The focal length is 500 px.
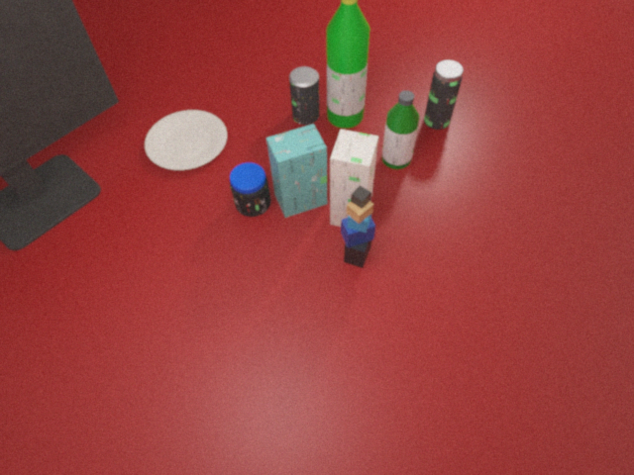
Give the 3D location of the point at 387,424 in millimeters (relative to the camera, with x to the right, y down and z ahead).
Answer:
(116, 305, 810)

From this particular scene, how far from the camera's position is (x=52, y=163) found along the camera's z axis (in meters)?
1.124

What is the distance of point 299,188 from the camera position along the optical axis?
0.977 meters

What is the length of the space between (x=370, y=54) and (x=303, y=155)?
1.847 feet

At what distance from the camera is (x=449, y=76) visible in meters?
1.038

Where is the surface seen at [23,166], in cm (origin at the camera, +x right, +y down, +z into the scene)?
(-59.6, -14.4, 100.7)

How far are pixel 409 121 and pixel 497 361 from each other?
0.485 metres

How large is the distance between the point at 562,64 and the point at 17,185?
1.322 meters

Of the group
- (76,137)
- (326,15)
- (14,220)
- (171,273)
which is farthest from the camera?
(326,15)

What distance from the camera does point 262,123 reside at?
1.192 meters

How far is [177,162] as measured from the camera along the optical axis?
1.116m

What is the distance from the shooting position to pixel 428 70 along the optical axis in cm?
128.2

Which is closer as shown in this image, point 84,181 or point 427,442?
point 427,442

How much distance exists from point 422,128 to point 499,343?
1.769ft

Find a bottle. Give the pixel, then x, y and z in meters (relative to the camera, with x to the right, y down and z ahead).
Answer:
(400, 132), at (0.170, -0.214, 1.008)

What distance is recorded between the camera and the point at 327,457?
784mm

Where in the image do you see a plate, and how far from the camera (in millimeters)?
[185, 140], 1162 millimeters

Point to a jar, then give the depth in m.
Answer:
[443,94], 1.073 m

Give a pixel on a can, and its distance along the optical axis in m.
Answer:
[304, 95], 1.105 m

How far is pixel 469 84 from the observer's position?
1250 millimetres

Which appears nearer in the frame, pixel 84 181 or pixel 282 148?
pixel 282 148
